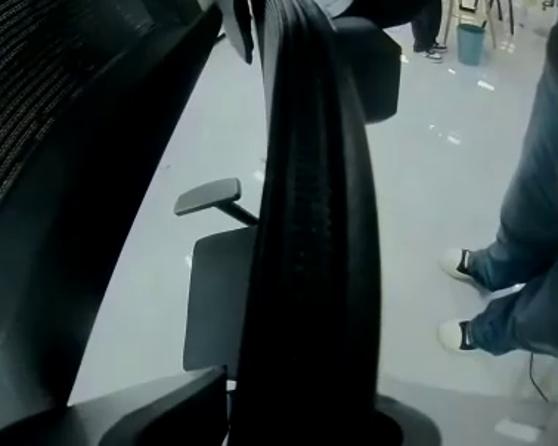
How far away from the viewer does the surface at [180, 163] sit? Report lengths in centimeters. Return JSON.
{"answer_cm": 211.8}
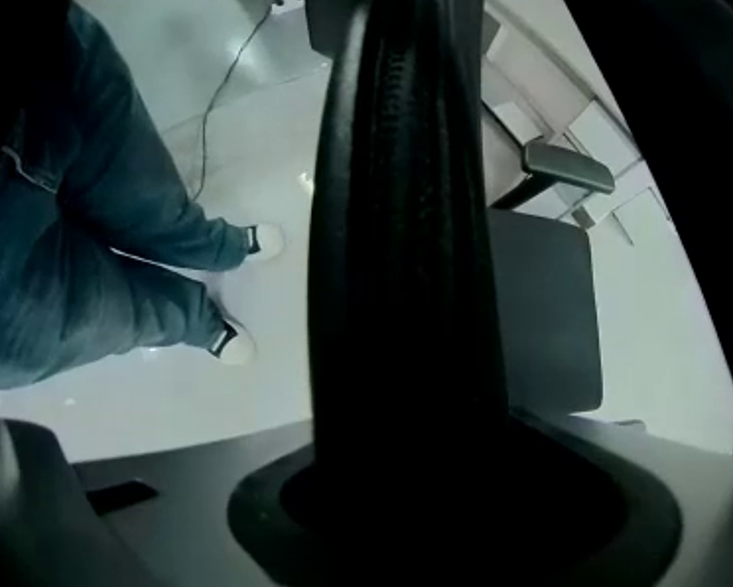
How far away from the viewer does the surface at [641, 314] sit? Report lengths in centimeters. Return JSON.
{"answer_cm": 109.7}
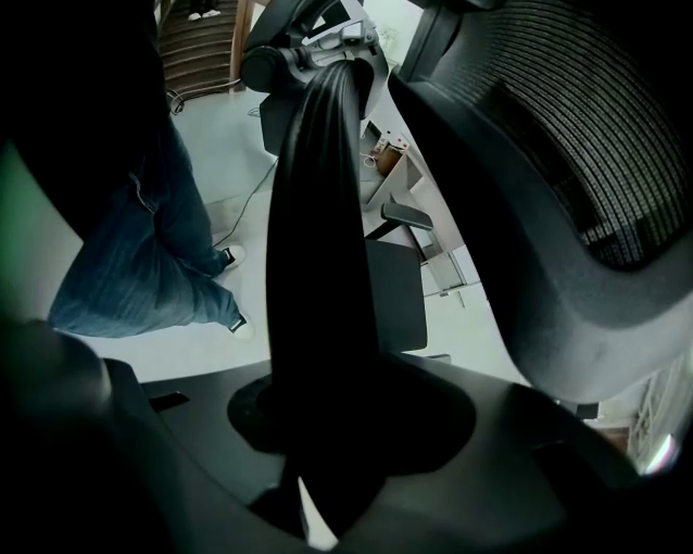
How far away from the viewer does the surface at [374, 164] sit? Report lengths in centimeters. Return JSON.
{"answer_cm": 120.0}
